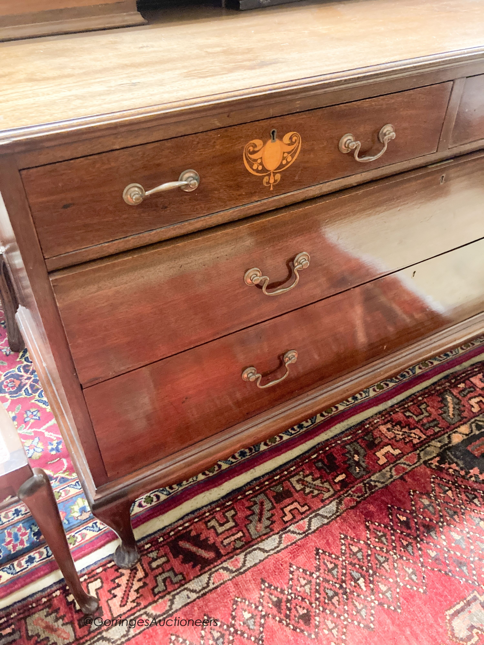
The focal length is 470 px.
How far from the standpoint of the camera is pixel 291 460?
46.8 inches

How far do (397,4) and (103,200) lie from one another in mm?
945

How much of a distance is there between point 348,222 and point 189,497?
73cm

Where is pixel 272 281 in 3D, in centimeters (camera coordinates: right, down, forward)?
(6, -7, 86)

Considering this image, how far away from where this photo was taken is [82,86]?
67cm

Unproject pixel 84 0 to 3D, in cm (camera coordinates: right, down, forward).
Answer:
(-32, -65, 94)

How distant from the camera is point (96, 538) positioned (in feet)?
3.43

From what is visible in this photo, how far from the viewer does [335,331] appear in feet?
3.37

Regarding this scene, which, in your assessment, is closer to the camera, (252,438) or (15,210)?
(15,210)

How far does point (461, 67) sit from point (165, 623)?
117cm

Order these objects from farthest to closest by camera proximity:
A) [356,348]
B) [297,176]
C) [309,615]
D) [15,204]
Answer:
[356,348] → [309,615] → [297,176] → [15,204]

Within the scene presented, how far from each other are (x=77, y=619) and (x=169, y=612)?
18 cm

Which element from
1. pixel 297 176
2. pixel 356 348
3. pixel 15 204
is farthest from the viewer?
pixel 356 348

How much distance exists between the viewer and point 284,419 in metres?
1.06

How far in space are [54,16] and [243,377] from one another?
2.66 ft

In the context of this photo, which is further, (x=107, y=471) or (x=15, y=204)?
(x=107, y=471)

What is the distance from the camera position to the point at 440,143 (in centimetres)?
90

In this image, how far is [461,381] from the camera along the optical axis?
1.40m

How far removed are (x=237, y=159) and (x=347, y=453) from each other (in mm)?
820

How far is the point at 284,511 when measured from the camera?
3.55 ft

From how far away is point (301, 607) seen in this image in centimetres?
92

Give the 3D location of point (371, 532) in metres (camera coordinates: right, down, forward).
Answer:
(0.29, 0.47, 1.04)

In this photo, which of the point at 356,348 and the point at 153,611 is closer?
the point at 153,611
